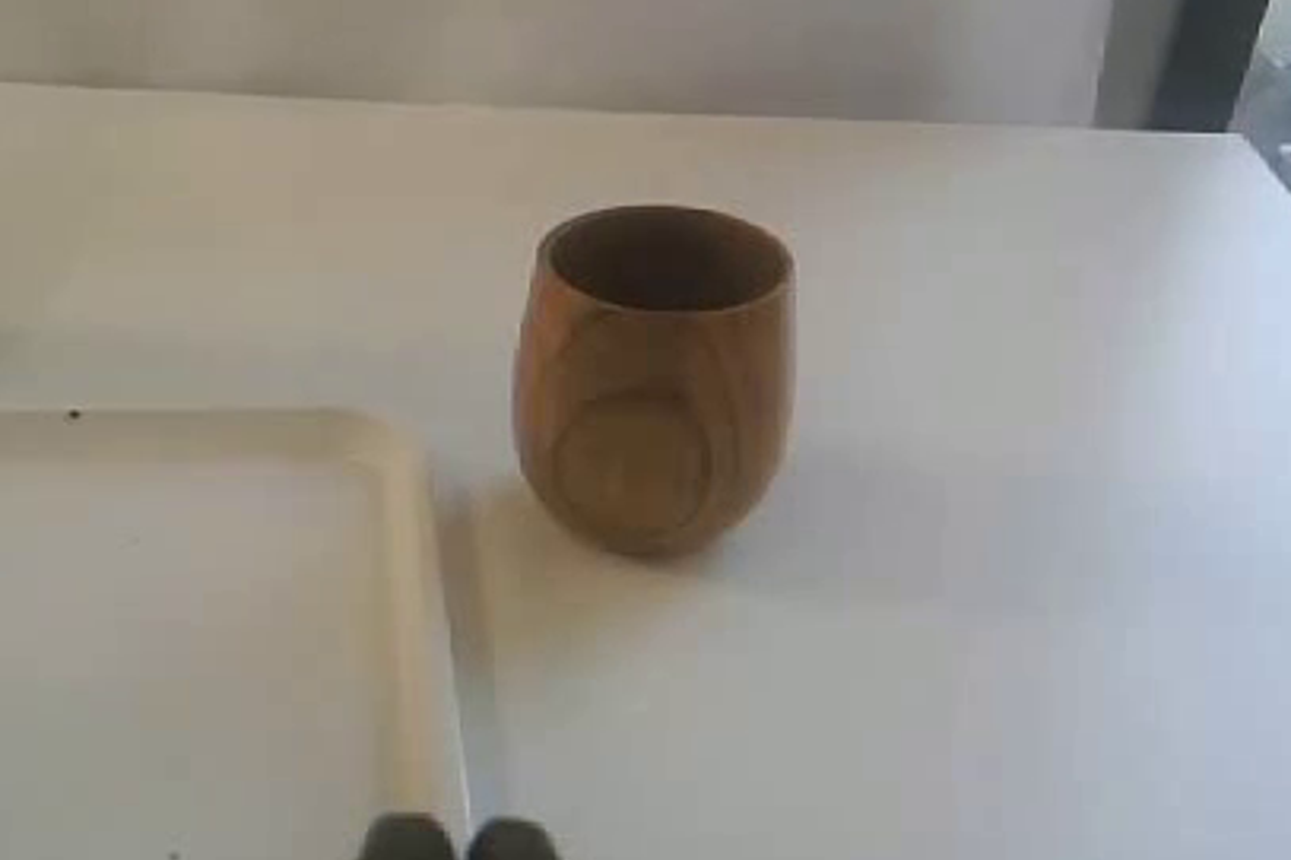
> how wide the wooden cup is (centimetres)? Round it. Answer in JSON.
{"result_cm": 8}
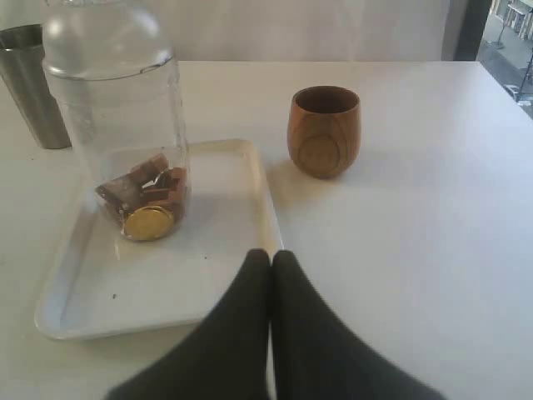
> how wide the gold disc @ column 151, row 222 is (centimetres)? Round it. Answer in JSON.
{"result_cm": 4}
